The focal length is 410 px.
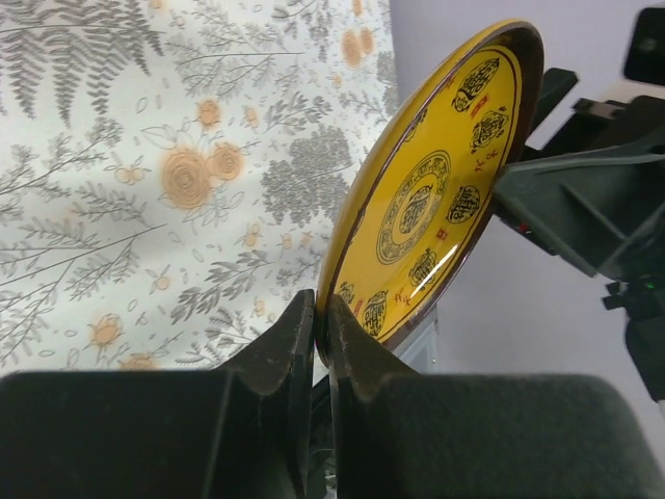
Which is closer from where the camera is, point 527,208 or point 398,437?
point 398,437

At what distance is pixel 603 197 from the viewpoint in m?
0.197

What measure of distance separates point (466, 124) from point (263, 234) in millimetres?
226

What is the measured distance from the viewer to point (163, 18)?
277 mm

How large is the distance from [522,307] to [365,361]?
1.977 ft

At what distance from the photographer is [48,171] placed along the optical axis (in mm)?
225

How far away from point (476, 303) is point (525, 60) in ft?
1.778

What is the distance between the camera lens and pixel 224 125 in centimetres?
32.4

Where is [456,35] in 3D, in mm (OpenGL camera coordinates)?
(179, 294, -546)

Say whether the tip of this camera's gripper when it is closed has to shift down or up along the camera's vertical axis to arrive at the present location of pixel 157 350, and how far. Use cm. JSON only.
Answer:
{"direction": "down", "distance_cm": 5.0}

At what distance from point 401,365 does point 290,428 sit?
26 mm

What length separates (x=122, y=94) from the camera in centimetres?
25.7

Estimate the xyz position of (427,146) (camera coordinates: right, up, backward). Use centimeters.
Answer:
(4.1, 4.3, -16.2)

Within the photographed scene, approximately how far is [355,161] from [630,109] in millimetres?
290

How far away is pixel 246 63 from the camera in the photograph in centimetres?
33.9

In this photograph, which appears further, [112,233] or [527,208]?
[112,233]

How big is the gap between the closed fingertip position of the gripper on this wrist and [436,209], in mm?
86

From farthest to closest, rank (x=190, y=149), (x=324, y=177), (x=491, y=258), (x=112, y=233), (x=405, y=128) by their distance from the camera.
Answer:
(x=491, y=258) → (x=324, y=177) → (x=190, y=149) → (x=112, y=233) → (x=405, y=128)

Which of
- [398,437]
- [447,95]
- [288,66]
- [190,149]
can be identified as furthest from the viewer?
[288,66]

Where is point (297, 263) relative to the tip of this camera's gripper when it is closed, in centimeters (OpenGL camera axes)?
(-2.5, 0.8, -25.4)

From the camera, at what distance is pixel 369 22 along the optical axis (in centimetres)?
49.5

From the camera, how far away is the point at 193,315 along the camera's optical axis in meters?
0.307

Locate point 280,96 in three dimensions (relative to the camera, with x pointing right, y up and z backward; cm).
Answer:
(-4.1, 14.4, -37.3)

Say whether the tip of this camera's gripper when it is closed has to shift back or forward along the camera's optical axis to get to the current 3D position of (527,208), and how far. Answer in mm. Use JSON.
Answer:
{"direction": "forward", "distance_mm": 40}

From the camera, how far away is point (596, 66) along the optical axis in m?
0.473

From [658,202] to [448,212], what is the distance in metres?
0.099

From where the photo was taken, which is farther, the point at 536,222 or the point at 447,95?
the point at 536,222
